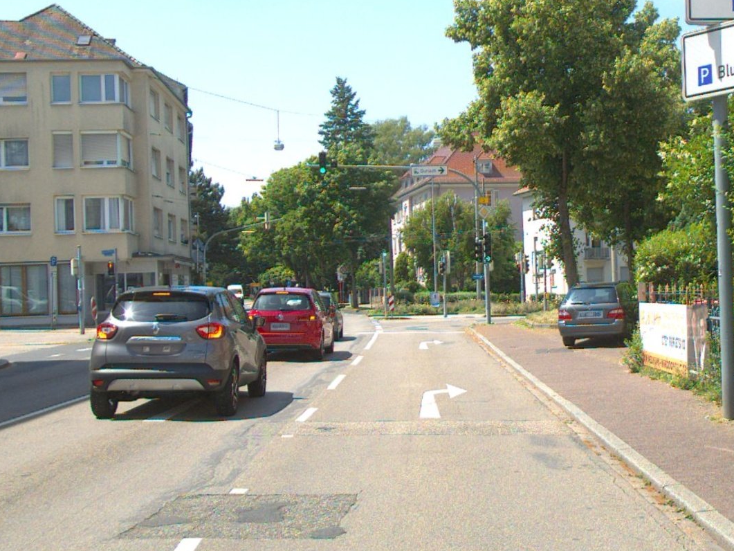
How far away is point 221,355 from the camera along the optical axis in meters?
13.8

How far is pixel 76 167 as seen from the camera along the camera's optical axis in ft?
182

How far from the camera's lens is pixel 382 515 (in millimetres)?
7840

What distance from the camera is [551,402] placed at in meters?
15.6

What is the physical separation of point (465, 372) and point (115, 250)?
1437 inches

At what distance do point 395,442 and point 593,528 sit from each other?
453cm

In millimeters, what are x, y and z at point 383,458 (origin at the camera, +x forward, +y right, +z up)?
(10452, 157, -1627)

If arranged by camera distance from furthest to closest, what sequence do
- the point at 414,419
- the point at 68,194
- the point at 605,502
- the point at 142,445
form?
the point at 68,194, the point at 414,419, the point at 142,445, the point at 605,502

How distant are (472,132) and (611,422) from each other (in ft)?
85.2

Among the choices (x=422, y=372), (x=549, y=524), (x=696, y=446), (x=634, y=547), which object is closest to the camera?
(x=634, y=547)

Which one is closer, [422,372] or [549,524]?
[549,524]

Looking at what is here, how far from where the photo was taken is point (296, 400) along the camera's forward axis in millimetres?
16286

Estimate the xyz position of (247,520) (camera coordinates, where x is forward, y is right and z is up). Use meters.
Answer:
(7.80, -0.81, -1.60)

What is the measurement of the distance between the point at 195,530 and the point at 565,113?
100.0 feet

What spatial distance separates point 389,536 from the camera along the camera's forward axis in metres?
7.09

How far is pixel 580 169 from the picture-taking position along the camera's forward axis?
120ft

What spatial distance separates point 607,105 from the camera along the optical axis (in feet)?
114

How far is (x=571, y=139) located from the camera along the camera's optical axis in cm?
3674

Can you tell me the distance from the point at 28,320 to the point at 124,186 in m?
7.59

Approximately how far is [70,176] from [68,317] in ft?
21.1

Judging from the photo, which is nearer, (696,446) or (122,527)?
(122,527)

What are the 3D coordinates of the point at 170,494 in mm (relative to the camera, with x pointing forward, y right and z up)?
(8760, -1491, -1599)
